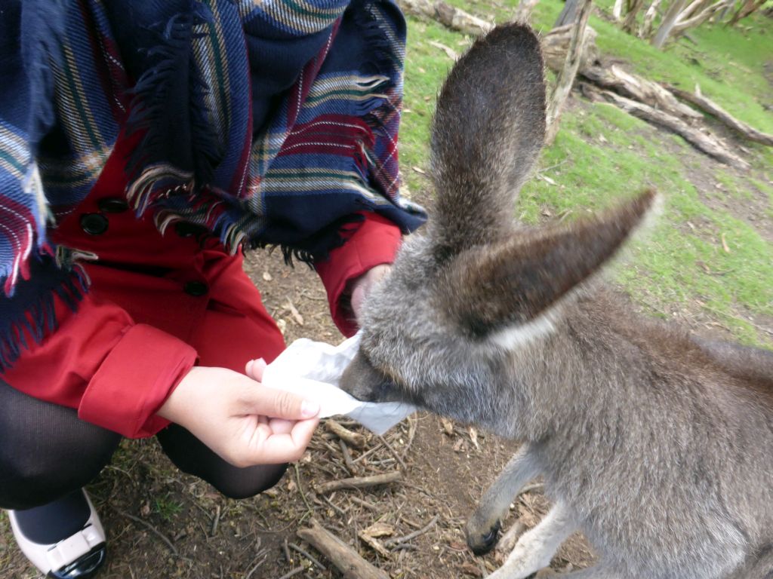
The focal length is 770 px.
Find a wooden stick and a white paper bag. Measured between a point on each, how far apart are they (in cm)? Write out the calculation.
Wooden stick: at (679, 129), depth: about 271.6 cm
White paper bag: at (323, 382), depth: about 75.2 cm
Difference in the image plane: about 127.4 cm
Depth difference = 271.6 - 75.2 = 196.4 cm
Straight-line distance = sqrt(difference in the image plane^2 + depth difference^2) = sqrt(127.4^2 + 196.4^2) = 234.1 cm
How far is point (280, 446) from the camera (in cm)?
66.9
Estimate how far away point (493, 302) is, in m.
0.587
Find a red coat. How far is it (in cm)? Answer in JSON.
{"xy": [161, 310], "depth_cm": 81.3}
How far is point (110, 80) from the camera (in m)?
0.653
